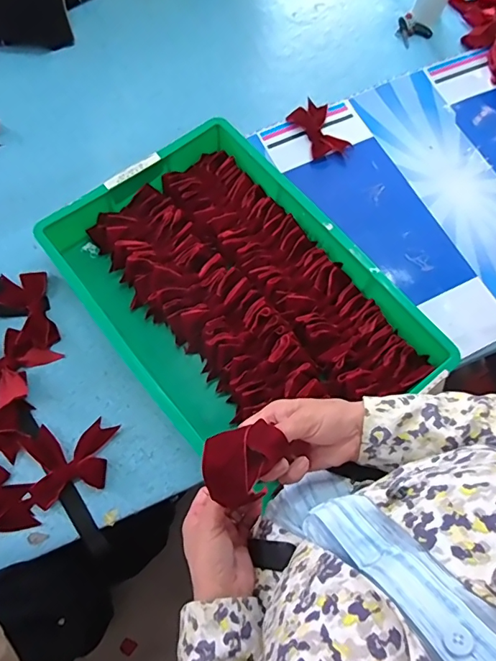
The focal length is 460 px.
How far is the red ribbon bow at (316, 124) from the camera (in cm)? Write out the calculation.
Opposite edges: (308, 99), (344, 150)
Actual size ~ 12.1 cm
Apparent size = sqrt((344 - 308)**2 + (150 - 99)**2) = 62 px
Distance = focal length * actual size / apparent size = 460 * 12.1 / 62 = 89.8 cm
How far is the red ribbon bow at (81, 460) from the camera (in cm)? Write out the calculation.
Opposite edges: (22, 440), (110, 439)
Actual size ~ 12.4 cm
Apparent size = sqrt((110 - 22)**2 + (440 - 439)**2) = 88 px
Distance = focal length * actual size / apparent size = 460 * 12.4 / 88 = 64.8 cm
